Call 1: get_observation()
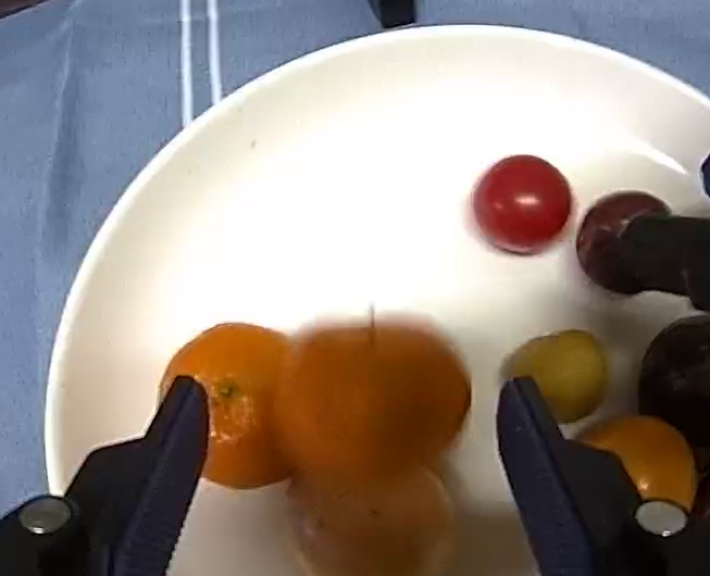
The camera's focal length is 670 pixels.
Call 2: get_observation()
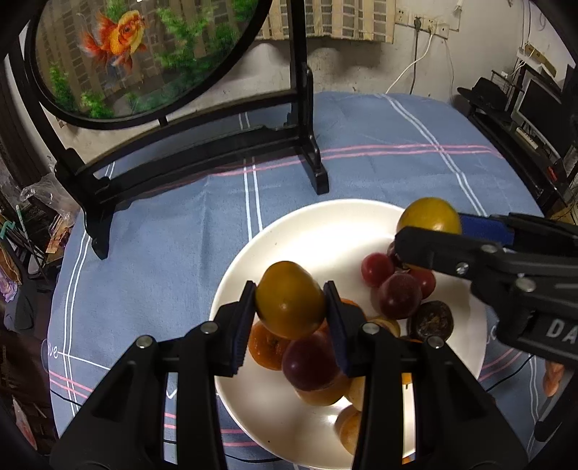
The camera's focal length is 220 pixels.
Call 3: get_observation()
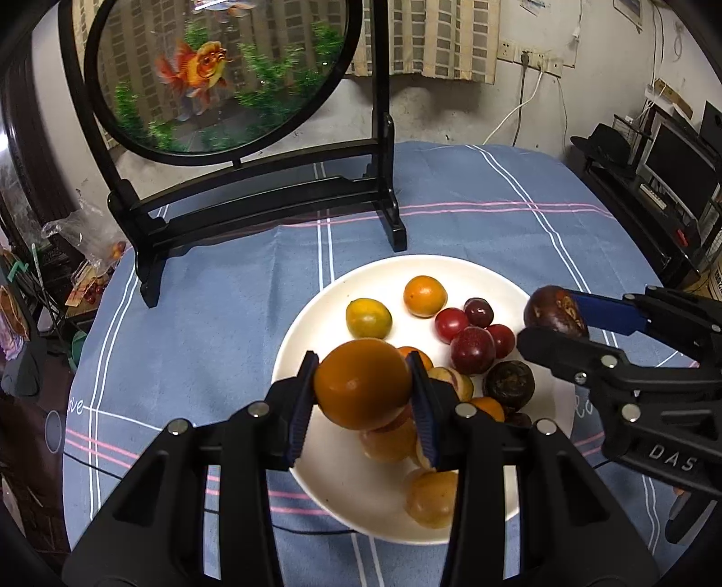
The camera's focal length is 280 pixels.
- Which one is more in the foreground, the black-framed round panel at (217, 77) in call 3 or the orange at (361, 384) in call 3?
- the orange
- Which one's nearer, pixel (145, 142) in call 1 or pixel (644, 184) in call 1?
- pixel (644, 184) in call 1
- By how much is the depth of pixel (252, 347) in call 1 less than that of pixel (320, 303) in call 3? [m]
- 0.075 metres
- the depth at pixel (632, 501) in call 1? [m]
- 0.084 metres
